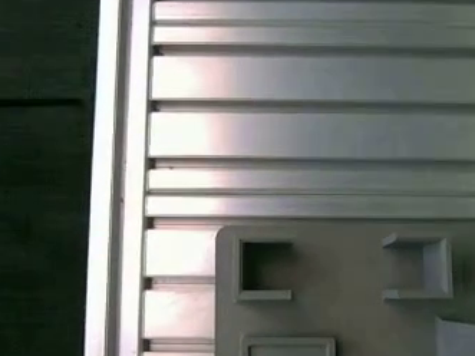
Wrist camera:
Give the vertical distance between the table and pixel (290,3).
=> 0.000 meters.
